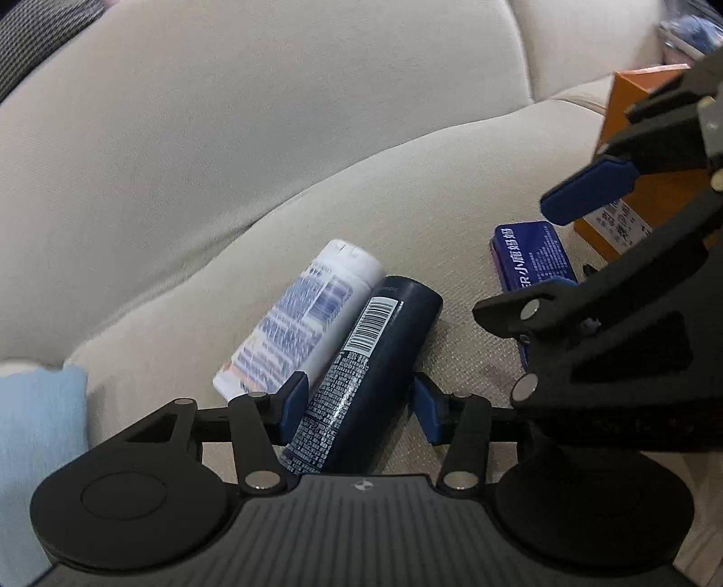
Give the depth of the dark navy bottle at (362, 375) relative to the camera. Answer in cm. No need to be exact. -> 14
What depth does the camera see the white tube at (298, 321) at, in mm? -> 172
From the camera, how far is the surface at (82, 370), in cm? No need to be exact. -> 20
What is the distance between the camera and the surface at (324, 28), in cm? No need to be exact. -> 23
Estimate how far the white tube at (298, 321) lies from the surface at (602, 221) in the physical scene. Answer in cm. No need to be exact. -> 18
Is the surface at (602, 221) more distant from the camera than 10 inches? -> no
